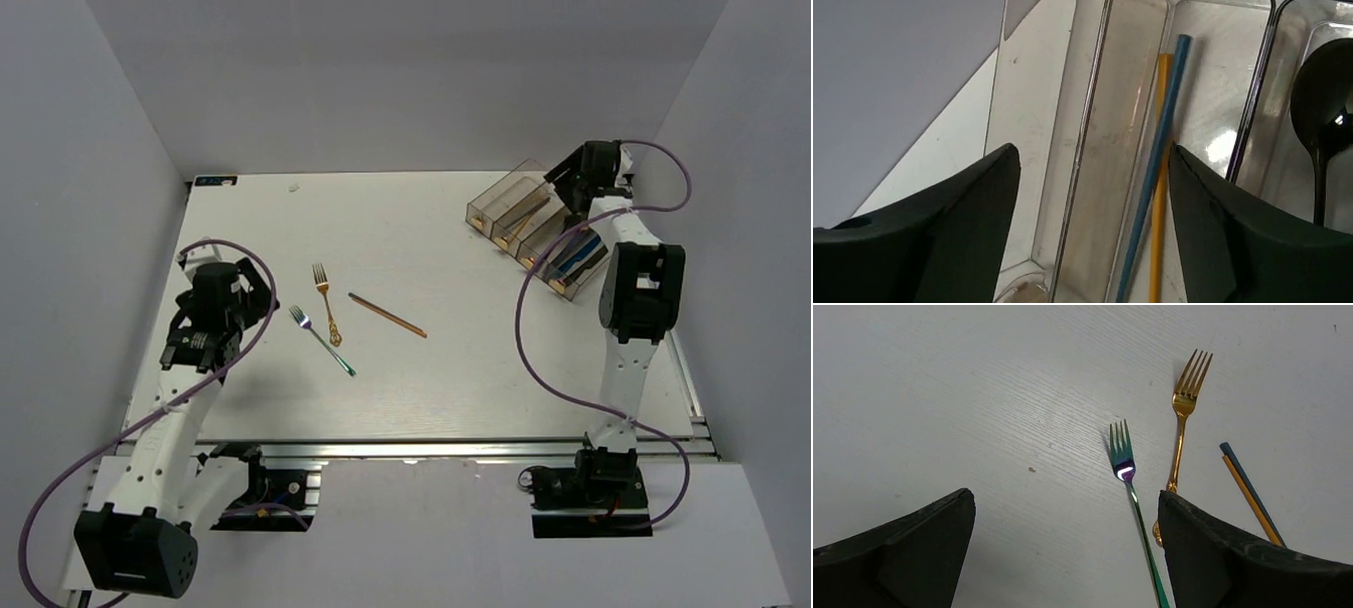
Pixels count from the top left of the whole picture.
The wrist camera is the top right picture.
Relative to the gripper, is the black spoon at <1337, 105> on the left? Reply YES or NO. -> NO
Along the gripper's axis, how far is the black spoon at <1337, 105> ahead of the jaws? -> Roughly 3.4 centimeters
